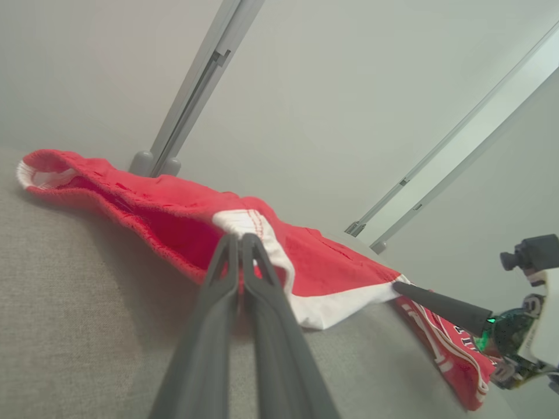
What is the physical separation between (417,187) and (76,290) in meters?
1.272

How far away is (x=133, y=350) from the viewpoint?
14.2 cm

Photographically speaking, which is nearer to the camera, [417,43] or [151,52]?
[151,52]

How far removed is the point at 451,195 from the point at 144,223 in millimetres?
1196

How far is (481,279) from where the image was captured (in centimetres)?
99.5

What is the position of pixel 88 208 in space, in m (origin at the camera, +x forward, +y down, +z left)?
(0.199, -0.001, 0.145)

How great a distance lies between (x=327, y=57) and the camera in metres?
0.697

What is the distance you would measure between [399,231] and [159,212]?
119.3 centimetres

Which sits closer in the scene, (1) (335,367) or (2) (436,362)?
(1) (335,367)

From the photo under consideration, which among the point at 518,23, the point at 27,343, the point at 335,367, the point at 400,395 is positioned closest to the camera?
the point at 27,343

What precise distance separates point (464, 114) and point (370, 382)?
3.929 feet

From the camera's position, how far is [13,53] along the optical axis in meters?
0.377

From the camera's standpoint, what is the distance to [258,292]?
0.078 metres

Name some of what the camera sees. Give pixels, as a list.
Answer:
- garment (163, 215)

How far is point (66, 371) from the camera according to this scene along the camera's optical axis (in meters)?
0.114

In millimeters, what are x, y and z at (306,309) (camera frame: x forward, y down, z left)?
(252, 89, -24)

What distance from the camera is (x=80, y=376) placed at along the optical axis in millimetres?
116

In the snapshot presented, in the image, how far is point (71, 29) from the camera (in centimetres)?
40.4
